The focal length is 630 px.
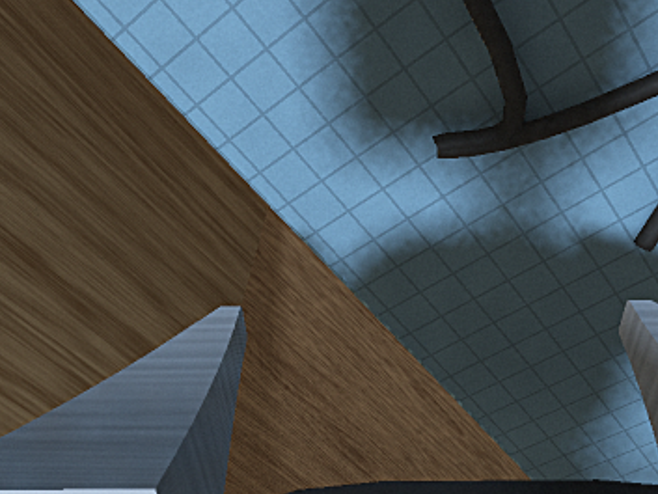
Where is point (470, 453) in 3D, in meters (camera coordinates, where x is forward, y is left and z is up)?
(1.612, -0.370, -0.537)

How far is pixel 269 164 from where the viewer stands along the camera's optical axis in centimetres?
17.1

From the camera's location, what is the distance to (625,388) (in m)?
0.210

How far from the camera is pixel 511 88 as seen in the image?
0.489 feet

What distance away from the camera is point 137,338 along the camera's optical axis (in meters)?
0.593

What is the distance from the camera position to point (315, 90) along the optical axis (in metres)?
0.159

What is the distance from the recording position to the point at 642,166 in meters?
0.164

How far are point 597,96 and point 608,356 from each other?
0.092 metres

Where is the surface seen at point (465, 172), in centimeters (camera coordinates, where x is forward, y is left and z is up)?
(16.9, -3.7, 2.0)

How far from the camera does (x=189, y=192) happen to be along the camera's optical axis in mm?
793

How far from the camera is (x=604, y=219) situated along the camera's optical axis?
17.4cm

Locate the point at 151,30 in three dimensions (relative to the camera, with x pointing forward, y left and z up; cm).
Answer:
(15.3, 4.2, 5.2)

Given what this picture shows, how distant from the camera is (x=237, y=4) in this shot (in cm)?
14.8
